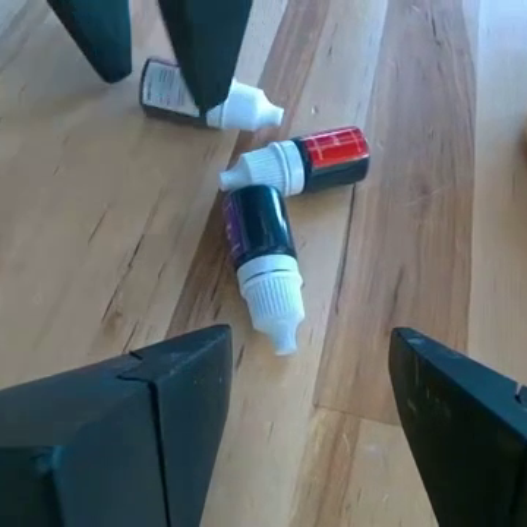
From this view, does the red-labelled bottle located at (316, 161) appear wider than 3 centimetres?
A) No
B) Yes
A
Is a gripper opening of 3 centimetres wide enough to fit around the white cap located at (268, 275)?
A) Yes
B) No
A
To head to the red-labelled bottle, should the white cap located at (268, 275) move down or up in the image?
A) down
B) up
B
